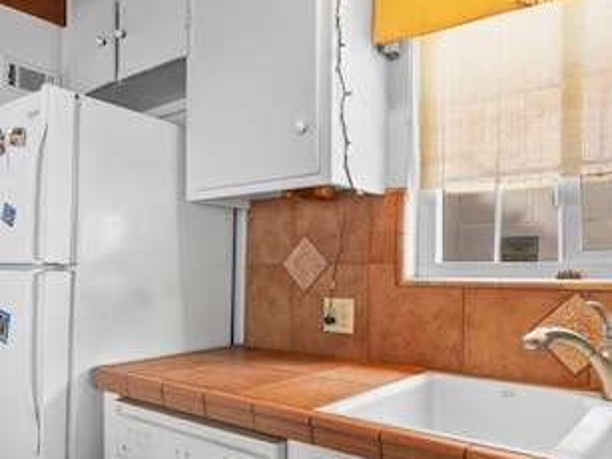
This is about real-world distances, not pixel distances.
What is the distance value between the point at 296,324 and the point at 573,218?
924 millimetres

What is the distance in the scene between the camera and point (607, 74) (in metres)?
1.47

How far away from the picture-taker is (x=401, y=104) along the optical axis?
179 centimetres

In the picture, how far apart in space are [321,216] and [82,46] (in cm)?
128

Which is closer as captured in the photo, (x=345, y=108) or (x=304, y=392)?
(x=304, y=392)

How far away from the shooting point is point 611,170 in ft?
4.77

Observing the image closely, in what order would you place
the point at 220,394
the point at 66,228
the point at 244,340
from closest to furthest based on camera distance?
the point at 220,394 < the point at 66,228 < the point at 244,340

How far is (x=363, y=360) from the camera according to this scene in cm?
173

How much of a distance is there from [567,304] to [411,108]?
74 cm

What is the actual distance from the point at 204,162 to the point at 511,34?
38.2 inches

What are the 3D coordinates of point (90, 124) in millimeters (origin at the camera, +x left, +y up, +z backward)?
(622, 294, -1604)

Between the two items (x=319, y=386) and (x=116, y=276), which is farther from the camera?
(x=116, y=276)

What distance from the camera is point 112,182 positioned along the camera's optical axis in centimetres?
166

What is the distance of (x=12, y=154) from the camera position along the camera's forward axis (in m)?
1.60

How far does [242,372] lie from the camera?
151 centimetres

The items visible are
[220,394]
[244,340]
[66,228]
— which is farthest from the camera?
[244,340]

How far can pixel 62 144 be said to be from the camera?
1.53m

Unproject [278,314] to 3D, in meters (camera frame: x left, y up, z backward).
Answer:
(0.10, -0.31, -1.97)

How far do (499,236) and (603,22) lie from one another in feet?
1.96

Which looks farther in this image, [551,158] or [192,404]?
[551,158]

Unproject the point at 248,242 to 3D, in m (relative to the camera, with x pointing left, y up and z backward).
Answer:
(0.22, -0.06, -2.09)

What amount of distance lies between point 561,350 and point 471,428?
30cm

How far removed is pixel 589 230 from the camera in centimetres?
152
